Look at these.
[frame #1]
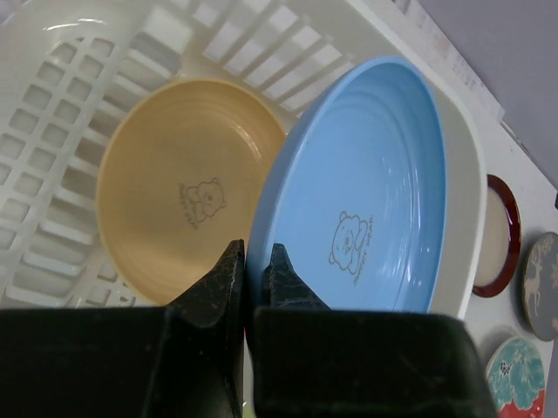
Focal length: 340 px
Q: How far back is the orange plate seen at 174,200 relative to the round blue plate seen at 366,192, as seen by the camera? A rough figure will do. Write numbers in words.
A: ninety-one millimetres
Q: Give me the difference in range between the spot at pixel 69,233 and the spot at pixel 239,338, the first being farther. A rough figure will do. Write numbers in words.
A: one hundred eighty millimetres
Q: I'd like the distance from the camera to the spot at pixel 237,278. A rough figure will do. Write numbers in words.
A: one hundred one millimetres
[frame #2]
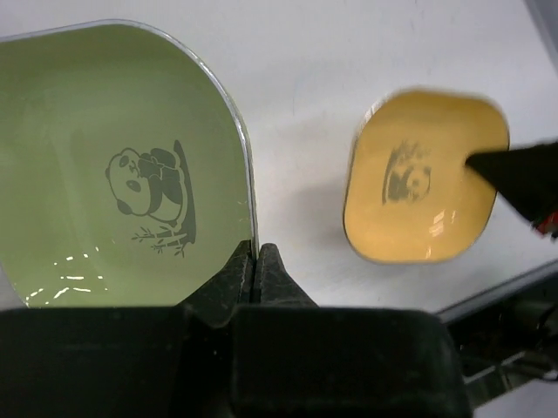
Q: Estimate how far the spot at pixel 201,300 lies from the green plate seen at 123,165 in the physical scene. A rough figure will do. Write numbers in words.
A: one hundred fifty millimetres
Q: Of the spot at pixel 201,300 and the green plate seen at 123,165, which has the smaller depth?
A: the spot at pixel 201,300
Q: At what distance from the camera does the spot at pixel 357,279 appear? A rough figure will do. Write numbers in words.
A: four hundred thirteen millimetres
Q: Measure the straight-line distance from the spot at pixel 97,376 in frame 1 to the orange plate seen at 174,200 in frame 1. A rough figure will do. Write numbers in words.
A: two hundred sixty-eight millimetres
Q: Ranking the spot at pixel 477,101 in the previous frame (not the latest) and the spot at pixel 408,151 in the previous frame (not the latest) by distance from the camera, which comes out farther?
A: the spot at pixel 477,101 in the previous frame (not the latest)
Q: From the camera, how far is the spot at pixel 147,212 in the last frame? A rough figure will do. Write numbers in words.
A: two hundred eight millimetres
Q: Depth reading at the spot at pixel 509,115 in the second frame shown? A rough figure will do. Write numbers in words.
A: four hundred sixty-four millimetres
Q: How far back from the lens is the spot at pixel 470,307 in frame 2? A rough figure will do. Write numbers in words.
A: four hundred twenty-three millimetres
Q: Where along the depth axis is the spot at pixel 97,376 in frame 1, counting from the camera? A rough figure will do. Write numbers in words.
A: thirty-one millimetres
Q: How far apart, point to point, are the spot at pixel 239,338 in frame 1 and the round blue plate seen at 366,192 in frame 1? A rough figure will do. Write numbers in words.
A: one hundred thirty-three millimetres
